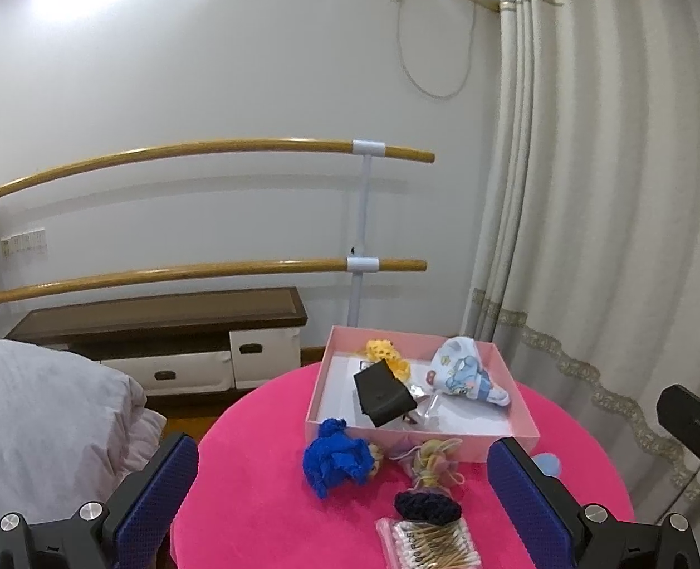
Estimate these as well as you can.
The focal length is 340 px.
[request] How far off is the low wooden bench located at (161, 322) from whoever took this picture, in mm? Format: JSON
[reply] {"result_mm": 1211}
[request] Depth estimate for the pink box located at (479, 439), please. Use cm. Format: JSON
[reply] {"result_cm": 35.6}
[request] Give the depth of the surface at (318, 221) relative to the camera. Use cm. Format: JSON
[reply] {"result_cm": 156.6}
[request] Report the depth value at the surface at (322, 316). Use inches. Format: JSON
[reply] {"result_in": 68.0}
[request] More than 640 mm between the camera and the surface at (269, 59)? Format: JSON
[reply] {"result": true}
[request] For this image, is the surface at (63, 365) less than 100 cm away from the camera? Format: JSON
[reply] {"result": true}
